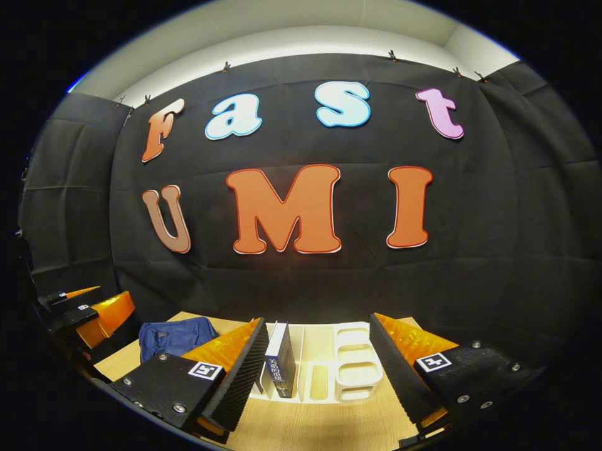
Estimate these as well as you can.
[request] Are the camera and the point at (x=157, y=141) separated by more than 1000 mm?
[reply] No
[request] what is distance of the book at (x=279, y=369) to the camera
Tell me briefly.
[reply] It's 280 mm away.
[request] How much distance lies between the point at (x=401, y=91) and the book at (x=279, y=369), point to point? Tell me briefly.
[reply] The distance is about 942 mm.
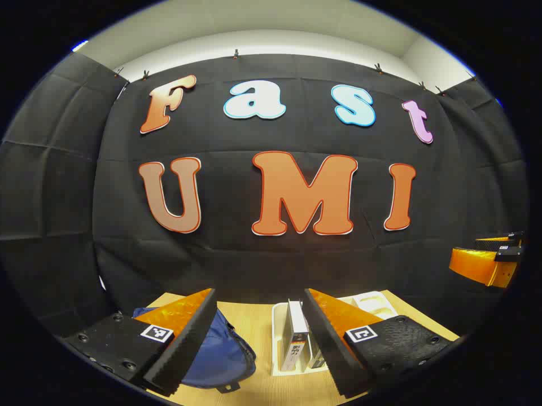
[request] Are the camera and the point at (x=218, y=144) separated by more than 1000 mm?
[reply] No
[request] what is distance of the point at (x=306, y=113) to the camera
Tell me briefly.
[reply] It's 636 mm away.
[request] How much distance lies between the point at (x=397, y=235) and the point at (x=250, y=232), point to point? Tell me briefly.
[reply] The distance is about 677 mm.
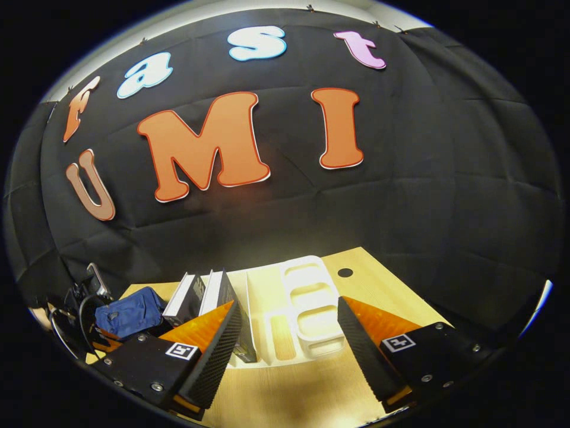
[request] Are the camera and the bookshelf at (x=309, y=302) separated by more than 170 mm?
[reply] Yes
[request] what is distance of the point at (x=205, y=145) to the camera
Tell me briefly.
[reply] It's 447 mm away.
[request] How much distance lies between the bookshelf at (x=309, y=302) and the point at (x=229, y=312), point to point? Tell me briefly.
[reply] The distance is about 232 mm.
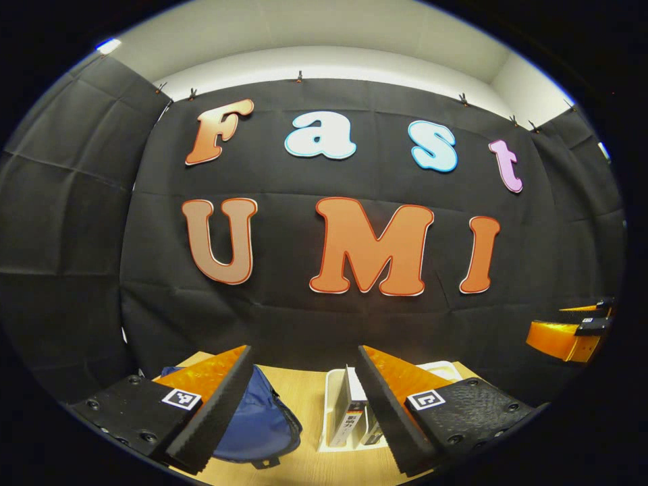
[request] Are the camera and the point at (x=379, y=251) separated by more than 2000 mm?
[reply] No
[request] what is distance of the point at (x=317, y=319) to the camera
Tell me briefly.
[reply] It's 704 mm away.
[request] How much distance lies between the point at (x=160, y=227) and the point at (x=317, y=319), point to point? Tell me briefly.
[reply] The distance is about 729 mm.
